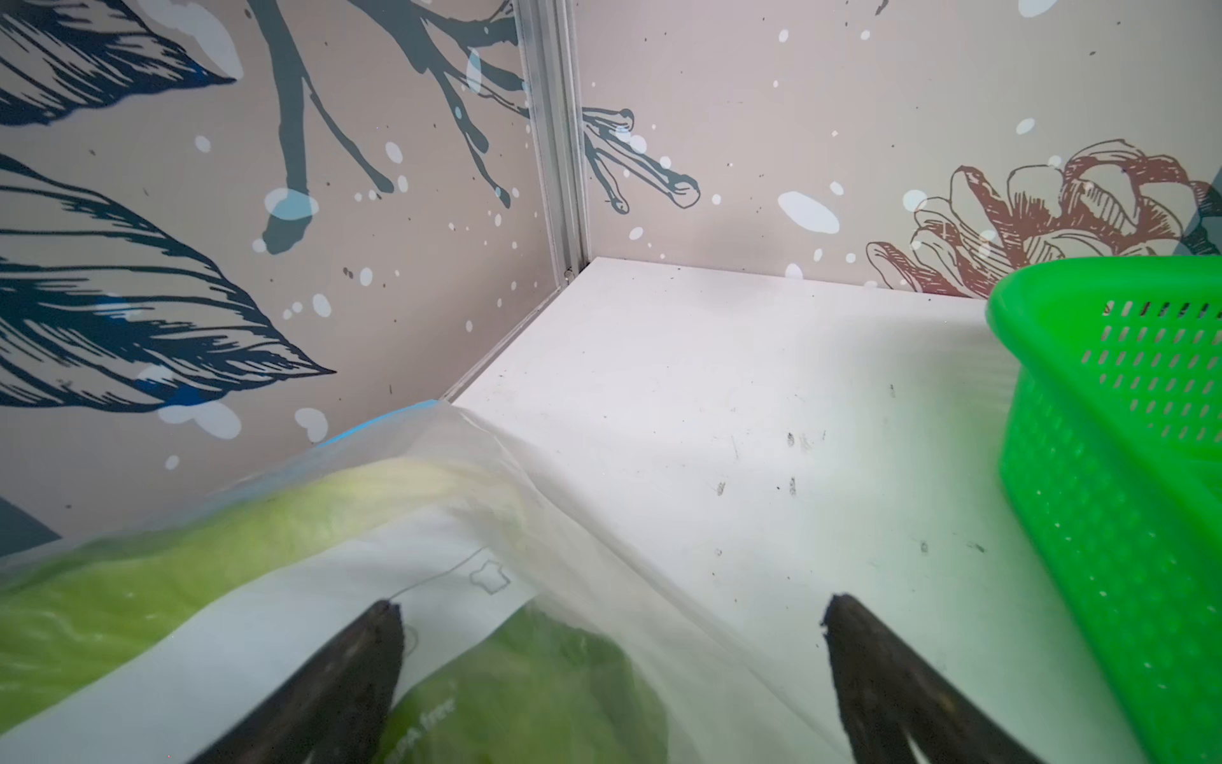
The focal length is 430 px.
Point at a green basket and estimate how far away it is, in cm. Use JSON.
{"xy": [1109, 327], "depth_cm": 21.2}
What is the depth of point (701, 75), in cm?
41.9
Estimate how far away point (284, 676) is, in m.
0.099
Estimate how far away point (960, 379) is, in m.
0.299
